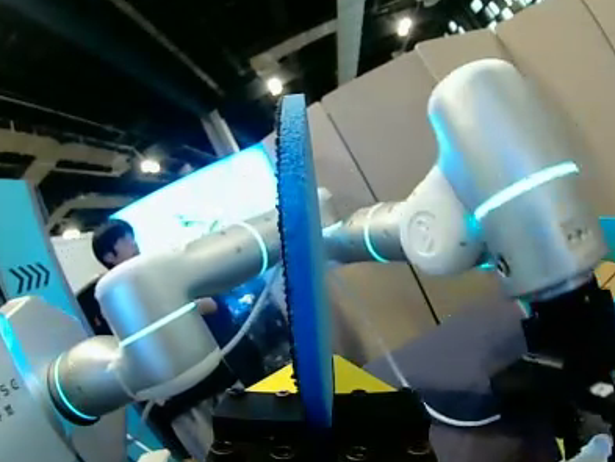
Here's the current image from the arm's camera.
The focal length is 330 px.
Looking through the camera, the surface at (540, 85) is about 1.71 m away.
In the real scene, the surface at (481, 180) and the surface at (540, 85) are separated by 2.32 m, point to point.
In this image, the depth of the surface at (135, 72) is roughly 3.59 m.
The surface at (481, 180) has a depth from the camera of 0.22 m.
